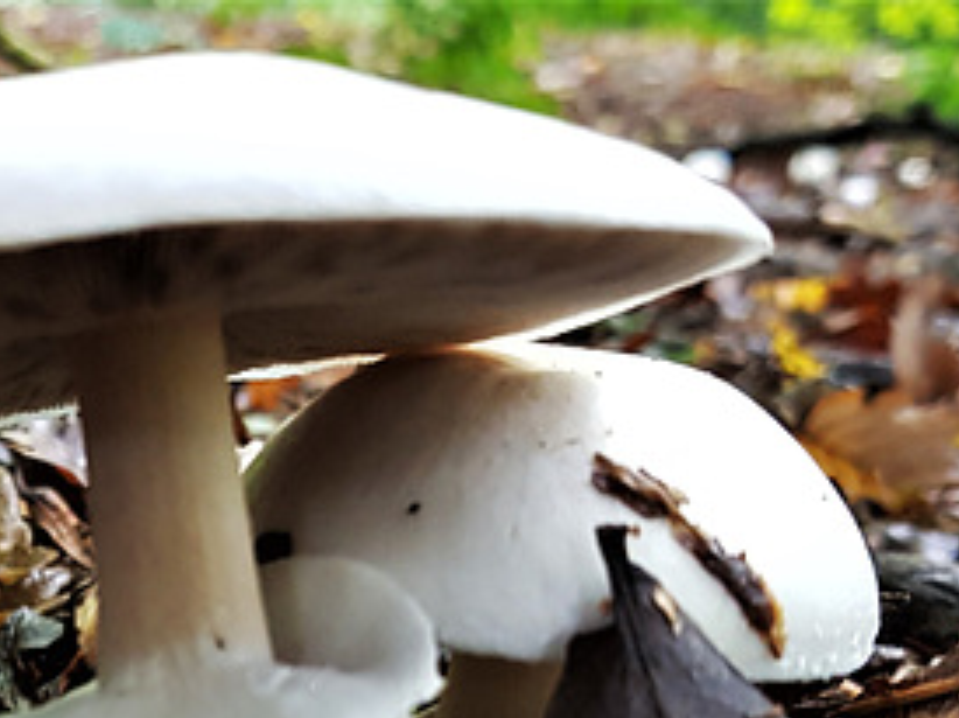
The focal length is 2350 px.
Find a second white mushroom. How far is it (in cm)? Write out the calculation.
Pixel: (530, 548)
Opposite edges: (271, 548), (845, 506)
Span in the image = √((845 − 271)² + (548 − 506)²) = 576 px
Real span ≈ 5.7 cm
Depth = focal length × real span ÷ span in the image = 2350 × 5.7 ÷ 576 = 23.3 cm
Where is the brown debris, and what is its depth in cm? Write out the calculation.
Pixel: (698, 548)
Opposite edges: (596, 457), (785, 632)
Span in the image = √((785 − 596)² + (632 − 457)²) = 258 px
Real span ≈ 2.5 cm
Depth = focal length × real span ÷ span in the image = 2350 × 2.5 ÷ 258 = 22.8 cm
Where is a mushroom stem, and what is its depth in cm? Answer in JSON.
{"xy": [159, 621], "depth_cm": 22.8}
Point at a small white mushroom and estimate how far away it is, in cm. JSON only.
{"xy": [152, 348], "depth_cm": 22.7}
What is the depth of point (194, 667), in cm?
22.7
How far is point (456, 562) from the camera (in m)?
0.226
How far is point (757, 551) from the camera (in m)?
0.229
